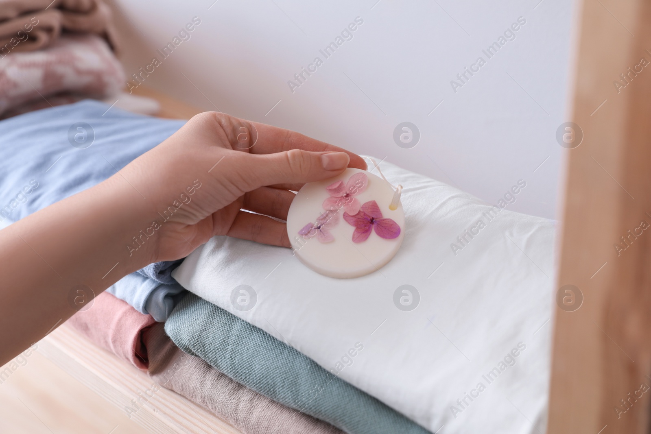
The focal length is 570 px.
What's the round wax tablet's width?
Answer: 7 cm.
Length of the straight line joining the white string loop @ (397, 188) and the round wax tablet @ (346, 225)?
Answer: 4 cm.
